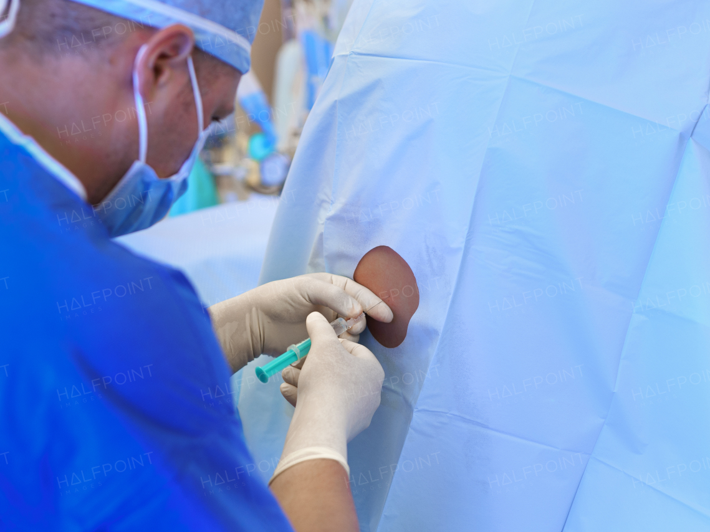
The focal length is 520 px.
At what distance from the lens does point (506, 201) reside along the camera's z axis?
2.50ft

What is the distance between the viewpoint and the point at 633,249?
2.41 feet

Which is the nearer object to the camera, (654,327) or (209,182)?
(654,327)

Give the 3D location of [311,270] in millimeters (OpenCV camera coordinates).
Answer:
(-87, 9, 1030)

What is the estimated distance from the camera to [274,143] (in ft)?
8.69

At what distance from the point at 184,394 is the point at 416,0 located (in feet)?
2.24

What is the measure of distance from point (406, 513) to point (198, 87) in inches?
28.1

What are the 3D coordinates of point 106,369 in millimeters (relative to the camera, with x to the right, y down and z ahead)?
(-229, 95, 476)

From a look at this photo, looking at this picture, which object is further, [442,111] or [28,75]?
[442,111]

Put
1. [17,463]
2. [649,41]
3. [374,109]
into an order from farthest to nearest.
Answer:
[374,109] → [649,41] → [17,463]

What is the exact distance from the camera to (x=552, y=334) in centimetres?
77

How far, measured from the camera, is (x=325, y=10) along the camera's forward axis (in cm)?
278

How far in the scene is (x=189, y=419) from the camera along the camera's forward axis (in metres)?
0.52

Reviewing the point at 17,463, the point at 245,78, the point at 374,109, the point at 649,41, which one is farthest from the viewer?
the point at 245,78

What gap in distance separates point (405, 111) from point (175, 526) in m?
0.65

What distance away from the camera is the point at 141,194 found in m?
0.65

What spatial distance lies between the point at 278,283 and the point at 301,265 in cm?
13

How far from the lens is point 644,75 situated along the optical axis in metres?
0.71

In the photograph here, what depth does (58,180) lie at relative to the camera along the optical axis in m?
0.53

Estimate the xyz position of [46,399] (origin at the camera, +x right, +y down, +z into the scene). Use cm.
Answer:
(-28, 12, 46)

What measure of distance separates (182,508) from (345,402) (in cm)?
31

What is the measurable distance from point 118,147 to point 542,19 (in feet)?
1.92

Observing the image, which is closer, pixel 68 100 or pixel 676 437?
pixel 68 100
